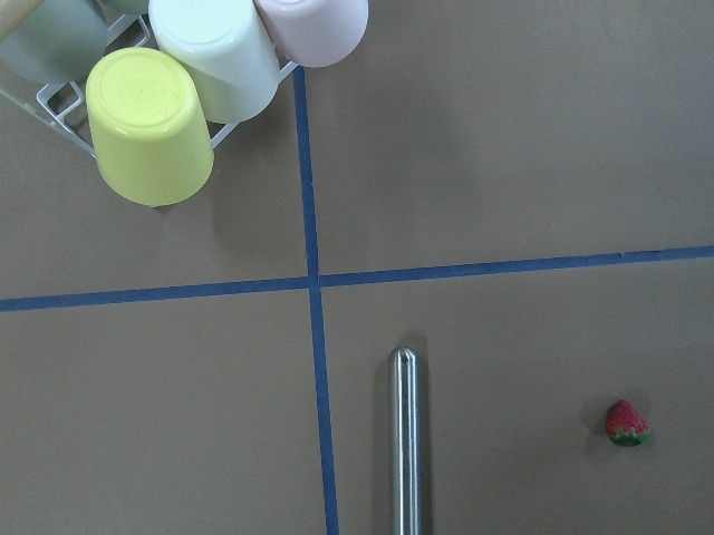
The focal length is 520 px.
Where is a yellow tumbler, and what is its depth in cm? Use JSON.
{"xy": [147, 122], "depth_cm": 28.1}
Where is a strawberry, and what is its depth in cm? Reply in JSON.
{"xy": [626, 426], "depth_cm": 41.1}
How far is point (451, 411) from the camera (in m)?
0.43
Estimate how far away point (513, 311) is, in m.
0.44
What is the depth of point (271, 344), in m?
0.43
